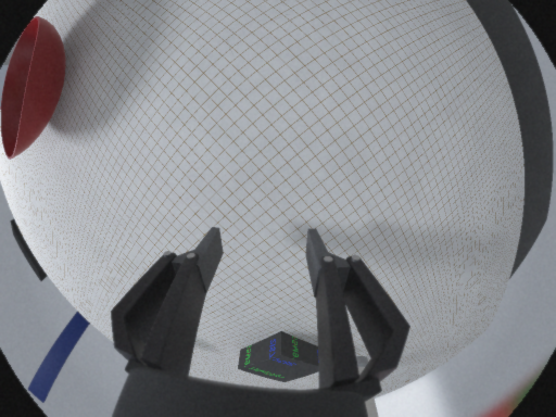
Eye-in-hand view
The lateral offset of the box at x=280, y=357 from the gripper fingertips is 0.014 meters to the right.
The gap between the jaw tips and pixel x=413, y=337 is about 0.386 meters.
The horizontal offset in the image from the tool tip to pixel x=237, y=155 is 0.020 meters to the left.
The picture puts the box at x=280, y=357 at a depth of 0.190 meters.
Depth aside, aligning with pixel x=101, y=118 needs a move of 0.164 meters to the left and 0.109 meters up.
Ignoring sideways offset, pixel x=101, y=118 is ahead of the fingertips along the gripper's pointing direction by 0.029 meters.
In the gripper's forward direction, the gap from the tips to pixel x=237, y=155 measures 0.029 meters.
